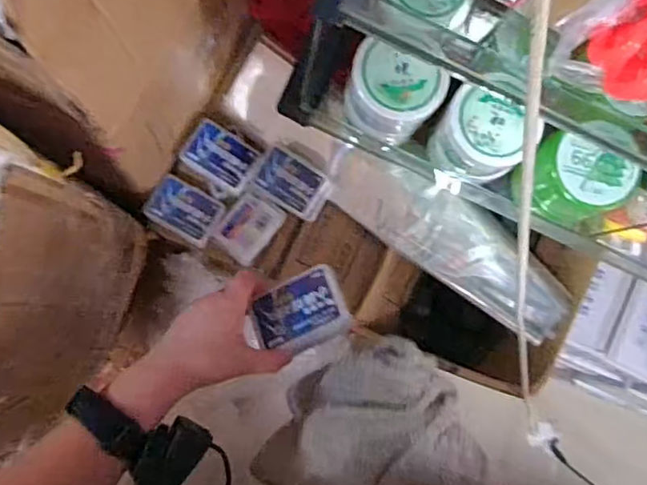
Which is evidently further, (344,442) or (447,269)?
(447,269)

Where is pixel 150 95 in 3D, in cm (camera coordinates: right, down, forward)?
(-17.5, -14.7, 59.4)

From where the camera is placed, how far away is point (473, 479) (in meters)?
0.429

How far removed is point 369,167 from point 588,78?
0.386 metres

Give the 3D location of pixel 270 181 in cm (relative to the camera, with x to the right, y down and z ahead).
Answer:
(-6.7, -7.6, 73.3)

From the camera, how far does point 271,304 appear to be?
0.529 m

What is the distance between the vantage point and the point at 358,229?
0.812m

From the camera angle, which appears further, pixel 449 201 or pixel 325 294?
pixel 449 201

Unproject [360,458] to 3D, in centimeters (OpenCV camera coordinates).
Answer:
(3.2, 18.7, 48.1)

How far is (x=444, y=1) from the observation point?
590 mm

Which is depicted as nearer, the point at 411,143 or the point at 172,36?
the point at 172,36

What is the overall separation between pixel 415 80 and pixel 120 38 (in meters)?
0.277

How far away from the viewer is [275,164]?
28.87 inches

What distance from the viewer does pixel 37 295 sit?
0.479m

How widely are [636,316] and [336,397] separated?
0.741 meters

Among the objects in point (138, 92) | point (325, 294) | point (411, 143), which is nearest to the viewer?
point (325, 294)

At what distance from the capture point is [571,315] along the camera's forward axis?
0.786 m

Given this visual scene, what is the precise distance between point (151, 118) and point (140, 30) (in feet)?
0.352

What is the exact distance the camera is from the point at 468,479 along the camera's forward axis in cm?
42.8

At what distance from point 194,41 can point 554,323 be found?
1.898 feet

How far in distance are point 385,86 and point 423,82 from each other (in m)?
0.038

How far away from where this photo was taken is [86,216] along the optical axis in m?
0.533

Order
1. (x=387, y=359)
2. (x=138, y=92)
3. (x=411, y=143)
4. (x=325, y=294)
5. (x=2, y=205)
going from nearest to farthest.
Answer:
(x=2, y=205)
(x=387, y=359)
(x=325, y=294)
(x=138, y=92)
(x=411, y=143)
